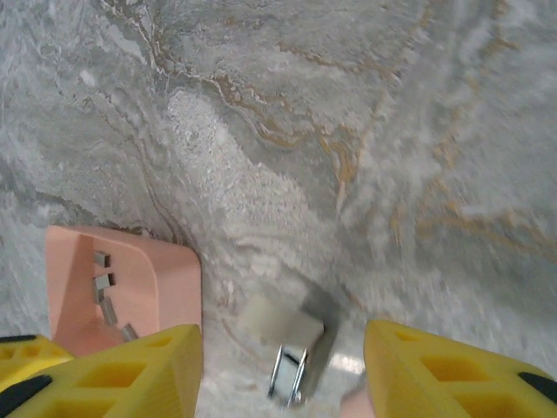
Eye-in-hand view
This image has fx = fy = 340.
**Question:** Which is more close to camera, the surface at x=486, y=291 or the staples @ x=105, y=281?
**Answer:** The surface at x=486, y=291

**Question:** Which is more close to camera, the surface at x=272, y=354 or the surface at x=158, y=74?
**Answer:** The surface at x=272, y=354

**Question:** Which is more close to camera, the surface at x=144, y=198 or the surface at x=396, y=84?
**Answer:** The surface at x=396, y=84

